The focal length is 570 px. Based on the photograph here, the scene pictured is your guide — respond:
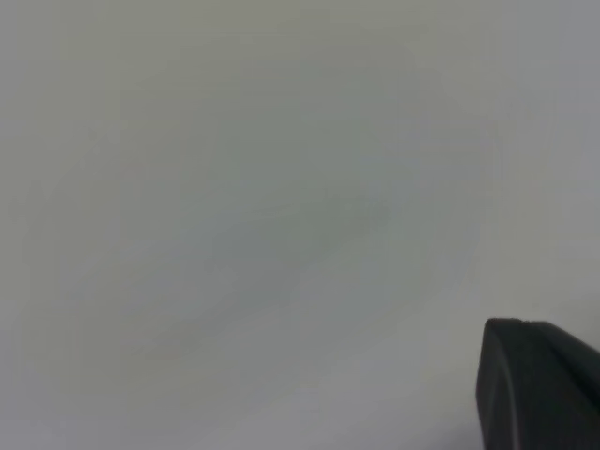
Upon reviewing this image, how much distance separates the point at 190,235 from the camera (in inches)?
15.62

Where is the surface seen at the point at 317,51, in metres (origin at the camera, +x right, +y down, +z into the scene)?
(0.007, -0.123, 0.393)

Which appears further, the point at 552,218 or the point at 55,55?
the point at 552,218

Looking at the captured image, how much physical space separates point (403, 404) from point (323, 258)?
190 millimetres

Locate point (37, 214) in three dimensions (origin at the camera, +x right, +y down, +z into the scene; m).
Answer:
(-0.169, -0.011, 0.366)

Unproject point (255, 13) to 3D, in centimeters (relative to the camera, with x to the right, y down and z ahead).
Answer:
(-3.3, -14.1, 37.4)

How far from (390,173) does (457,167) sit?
0.059m

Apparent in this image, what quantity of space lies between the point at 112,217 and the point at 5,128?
81 mm

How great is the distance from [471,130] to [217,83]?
0.660ft

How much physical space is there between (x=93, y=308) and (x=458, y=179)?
290 millimetres

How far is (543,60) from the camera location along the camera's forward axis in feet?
1.479

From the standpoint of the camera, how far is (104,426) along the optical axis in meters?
0.432

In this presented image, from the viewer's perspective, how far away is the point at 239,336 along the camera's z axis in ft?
1.435

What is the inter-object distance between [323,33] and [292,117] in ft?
0.197

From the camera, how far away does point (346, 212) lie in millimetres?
429

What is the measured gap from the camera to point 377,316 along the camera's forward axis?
47.5 cm

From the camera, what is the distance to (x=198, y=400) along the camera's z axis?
0.451 meters

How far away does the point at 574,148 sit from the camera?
0.488m

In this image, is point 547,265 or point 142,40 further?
point 547,265

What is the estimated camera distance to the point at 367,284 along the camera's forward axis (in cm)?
45.7

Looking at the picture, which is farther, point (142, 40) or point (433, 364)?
point (433, 364)
